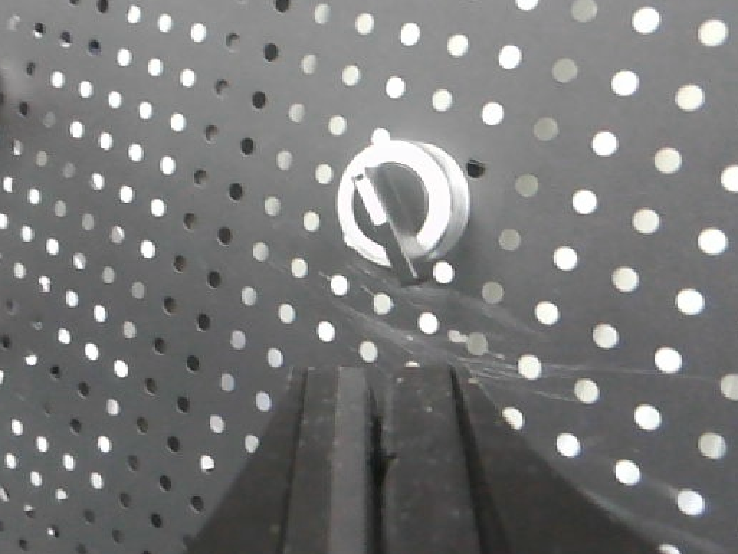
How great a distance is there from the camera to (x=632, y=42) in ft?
0.635

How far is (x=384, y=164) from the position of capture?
8.65 inches

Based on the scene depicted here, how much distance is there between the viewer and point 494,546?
0.237 ft

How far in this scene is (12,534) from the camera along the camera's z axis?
338 mm

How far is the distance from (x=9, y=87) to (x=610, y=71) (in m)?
0.251

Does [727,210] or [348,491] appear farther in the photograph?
[727,210]

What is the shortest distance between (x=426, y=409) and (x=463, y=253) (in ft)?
0.409

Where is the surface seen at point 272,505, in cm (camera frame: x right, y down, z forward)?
(-1.1, 2.5, 8.1)

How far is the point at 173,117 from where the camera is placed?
269 millimetres

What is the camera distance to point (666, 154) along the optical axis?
193 mm

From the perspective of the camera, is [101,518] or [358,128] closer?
[358,128]

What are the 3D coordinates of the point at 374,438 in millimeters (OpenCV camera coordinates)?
(1, 21, 97)

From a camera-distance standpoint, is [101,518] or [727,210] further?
[101,518]

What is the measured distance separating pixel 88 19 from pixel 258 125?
0.094m

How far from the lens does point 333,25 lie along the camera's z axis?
0.767ft

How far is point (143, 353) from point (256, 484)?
0.216 metres

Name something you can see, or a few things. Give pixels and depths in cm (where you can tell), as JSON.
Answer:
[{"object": "pegboard", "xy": [666, 94], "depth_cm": 19.1}, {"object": "toggle switch", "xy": [404, 209]}]

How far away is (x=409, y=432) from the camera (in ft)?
0.319
